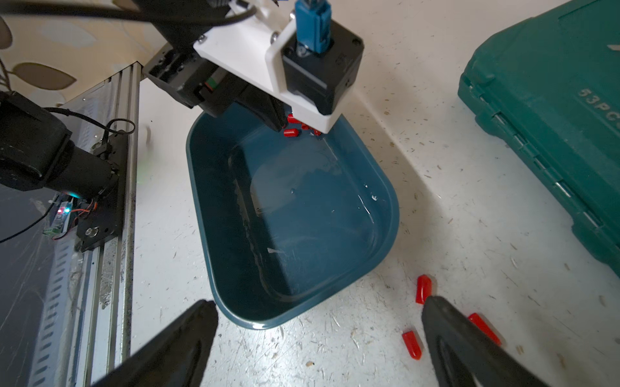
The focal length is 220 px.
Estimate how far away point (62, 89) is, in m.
0.503
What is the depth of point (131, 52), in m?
0.483
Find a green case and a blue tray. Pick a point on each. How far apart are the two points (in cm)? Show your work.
Green case: pixel (539, 86), depth ≈ 18.1 cm
Blue tray: pixel (295, 200), depth ≈ 25.8 cm
Difference across the image ≈ 22.9 cm
Depth difference = 25.8 - 18.1 = 7.7 cm
Straight-line distance = √(difference across the image² + depth difference²) = √(22.9² + 7.7²) = 24.2 cm
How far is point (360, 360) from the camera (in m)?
0.186
